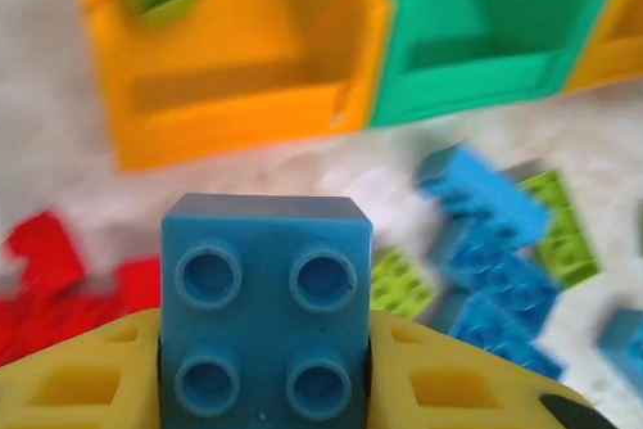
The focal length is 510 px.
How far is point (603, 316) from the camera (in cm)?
29.1
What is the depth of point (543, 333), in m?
0.280
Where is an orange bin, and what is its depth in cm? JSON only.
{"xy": [272, 61], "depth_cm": 27.5}
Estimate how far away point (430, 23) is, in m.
0.303
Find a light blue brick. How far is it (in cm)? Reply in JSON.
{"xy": [471, 189], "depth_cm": 25.4}
